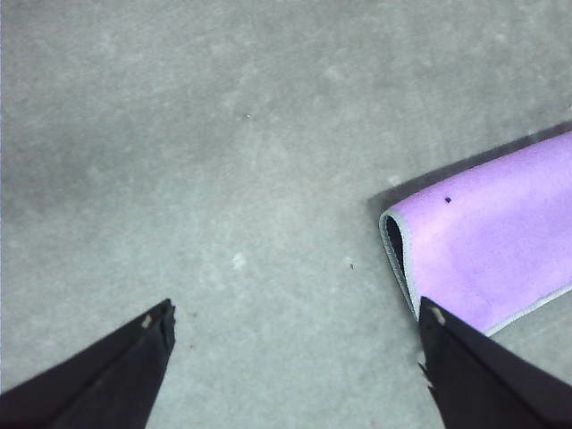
### How far from the camera would you say pixel x=399, y=176 is (inches)? A rough figure will do. Just the number.
12

### Distance of pixel x=494, y=303 from the lens (inches)? A rough figure will do. Just the number.
12

### What's the range from the camera to pixel x=222, y=70 (inches)? A rough figure will do. Just the number.
11

### Not the pixel distance, the real one: how far is pixel x=248, y=357 from pixel x=399, y=176 (inches)? A rough figure will do. Just the number.
7

### depth from camera for pixel x=419, y=44
I need it in inches. A rough figure will do. Just the number.
12

### So how far away from us is pixel x=164, y=31 in this picture (inches)? A rough figure will do. Just the number.
10

